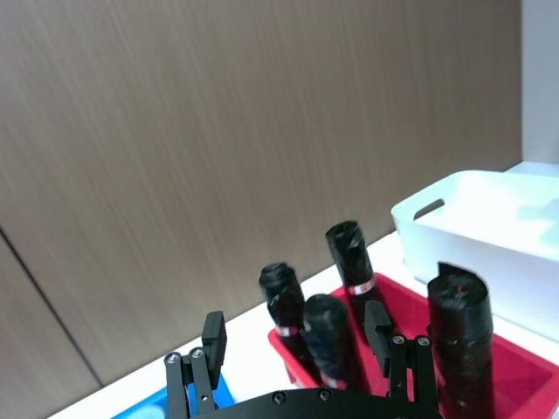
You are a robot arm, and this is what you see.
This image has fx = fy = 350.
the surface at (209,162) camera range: 0.505m.
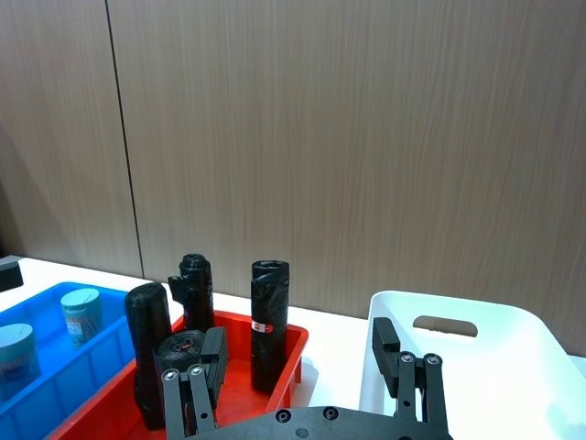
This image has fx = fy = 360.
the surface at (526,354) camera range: 0.422m.
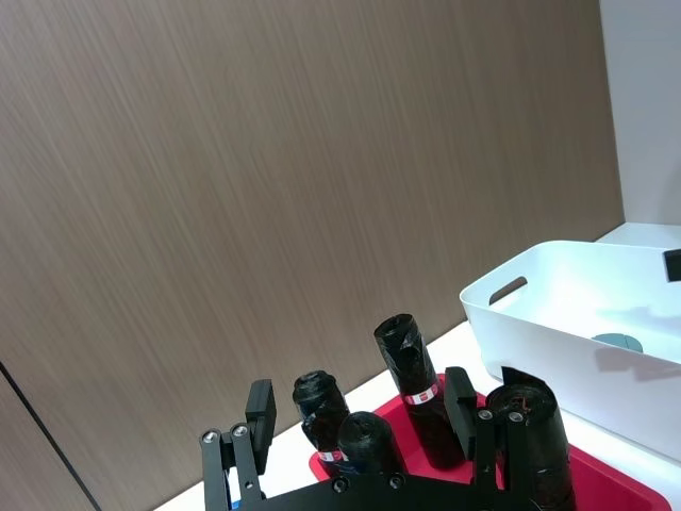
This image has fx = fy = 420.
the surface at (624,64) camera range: 0.716m.
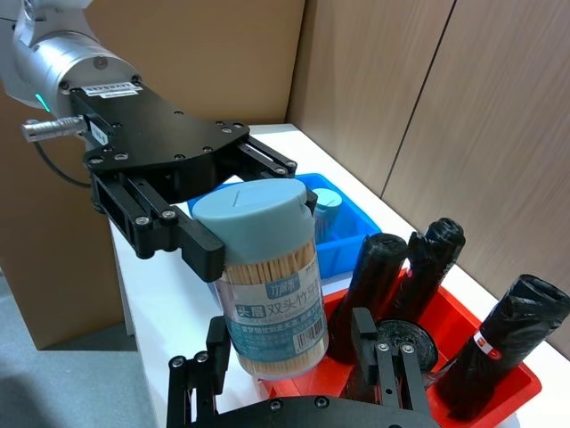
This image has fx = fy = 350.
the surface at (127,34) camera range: 0.674m.
